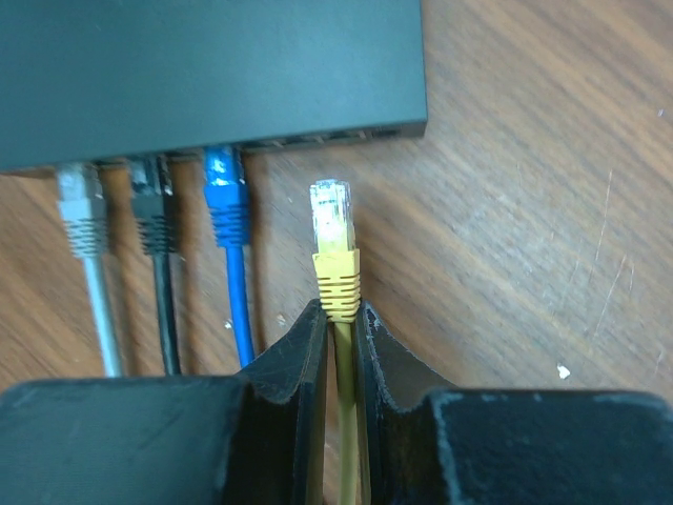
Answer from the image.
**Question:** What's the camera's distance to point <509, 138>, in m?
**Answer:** Approximately 0.144 m.

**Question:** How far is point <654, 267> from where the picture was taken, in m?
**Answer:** Approximately 0.141 m.

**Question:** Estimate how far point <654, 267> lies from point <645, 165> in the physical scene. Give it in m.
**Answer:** Approximately 0.035 m.

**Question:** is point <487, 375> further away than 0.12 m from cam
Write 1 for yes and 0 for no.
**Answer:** 1

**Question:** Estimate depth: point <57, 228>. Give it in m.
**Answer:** Approximately 0.173 m.

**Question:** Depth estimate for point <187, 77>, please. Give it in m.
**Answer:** Approximately 0.132 m.

